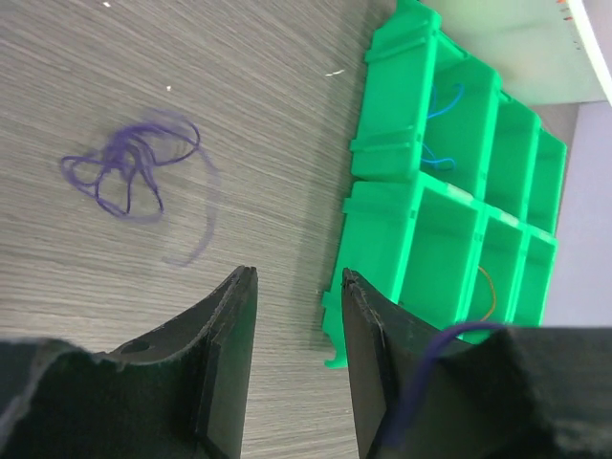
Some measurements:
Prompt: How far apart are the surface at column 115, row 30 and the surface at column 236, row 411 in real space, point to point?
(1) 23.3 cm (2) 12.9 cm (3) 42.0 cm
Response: 1

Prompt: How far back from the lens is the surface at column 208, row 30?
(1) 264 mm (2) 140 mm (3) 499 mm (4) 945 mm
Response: 1

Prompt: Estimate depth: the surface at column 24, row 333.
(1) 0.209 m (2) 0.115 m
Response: 1

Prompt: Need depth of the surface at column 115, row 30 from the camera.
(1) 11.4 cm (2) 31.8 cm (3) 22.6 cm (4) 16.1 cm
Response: 3

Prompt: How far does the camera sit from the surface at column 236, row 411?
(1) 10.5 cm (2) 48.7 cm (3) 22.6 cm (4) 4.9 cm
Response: 1

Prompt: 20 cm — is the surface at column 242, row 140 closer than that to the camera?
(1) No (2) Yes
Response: 1

